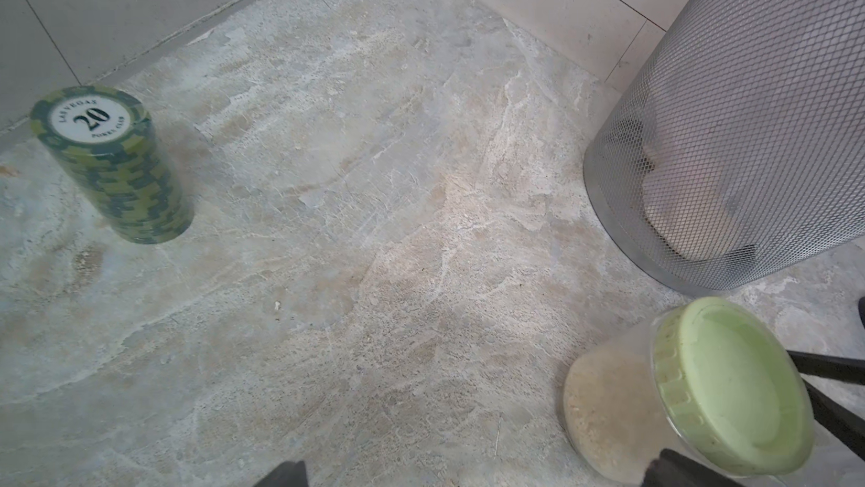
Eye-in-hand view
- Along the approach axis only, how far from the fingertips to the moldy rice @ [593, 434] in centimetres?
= 8.8
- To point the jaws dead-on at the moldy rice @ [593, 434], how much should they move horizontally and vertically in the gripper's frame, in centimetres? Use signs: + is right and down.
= [7.4, 9.1]
